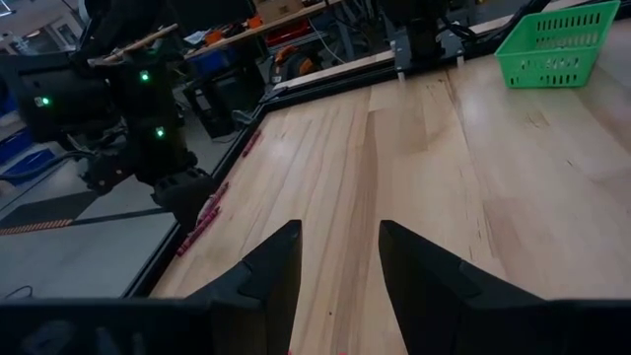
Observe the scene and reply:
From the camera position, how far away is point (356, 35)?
124.11 inches

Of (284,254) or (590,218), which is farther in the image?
(590,218)

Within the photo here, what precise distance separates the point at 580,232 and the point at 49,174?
5.707 meters

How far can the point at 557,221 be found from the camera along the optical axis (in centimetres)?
27.4

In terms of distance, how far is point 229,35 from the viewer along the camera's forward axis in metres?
2.850

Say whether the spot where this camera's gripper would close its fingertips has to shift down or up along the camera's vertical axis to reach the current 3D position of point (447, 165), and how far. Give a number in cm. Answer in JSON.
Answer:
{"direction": "up", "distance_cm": 3.7}

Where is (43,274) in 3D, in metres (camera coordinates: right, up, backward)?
(-1.966, -0.677, -2.269)

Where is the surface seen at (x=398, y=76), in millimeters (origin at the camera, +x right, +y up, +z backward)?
(158, 202, -620)

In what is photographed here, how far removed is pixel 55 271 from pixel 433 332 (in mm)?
2951

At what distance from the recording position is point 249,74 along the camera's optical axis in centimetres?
304.9

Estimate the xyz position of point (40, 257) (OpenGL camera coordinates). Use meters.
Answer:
(-2.189, -0.613, -2.499)

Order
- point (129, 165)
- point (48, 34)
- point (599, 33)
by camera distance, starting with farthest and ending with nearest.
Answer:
1. point (48, 34)
2. point (599, 33)
3. point (129, 165)

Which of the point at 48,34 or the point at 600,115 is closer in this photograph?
the point at 600,115

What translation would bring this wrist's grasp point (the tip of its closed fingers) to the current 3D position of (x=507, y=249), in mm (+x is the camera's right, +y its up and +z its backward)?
(152, -40, -161)

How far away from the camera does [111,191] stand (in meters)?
3.052

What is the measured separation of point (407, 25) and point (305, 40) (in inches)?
115.48

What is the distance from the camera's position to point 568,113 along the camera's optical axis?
376mm

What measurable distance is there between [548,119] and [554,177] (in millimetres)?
108

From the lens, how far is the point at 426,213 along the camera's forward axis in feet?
1.100

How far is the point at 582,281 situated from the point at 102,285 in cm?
232.7

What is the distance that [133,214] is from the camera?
2.526 m

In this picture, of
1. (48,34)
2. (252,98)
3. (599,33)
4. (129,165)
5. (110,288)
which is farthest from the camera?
(48,34)

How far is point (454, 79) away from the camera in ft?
1.797

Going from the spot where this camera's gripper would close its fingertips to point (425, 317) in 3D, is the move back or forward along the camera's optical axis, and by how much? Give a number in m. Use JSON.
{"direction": "back", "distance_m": 0.036}

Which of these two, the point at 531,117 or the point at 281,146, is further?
the point at 281,146

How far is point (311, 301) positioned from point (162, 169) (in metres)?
0.211

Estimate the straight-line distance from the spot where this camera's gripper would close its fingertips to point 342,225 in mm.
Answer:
259
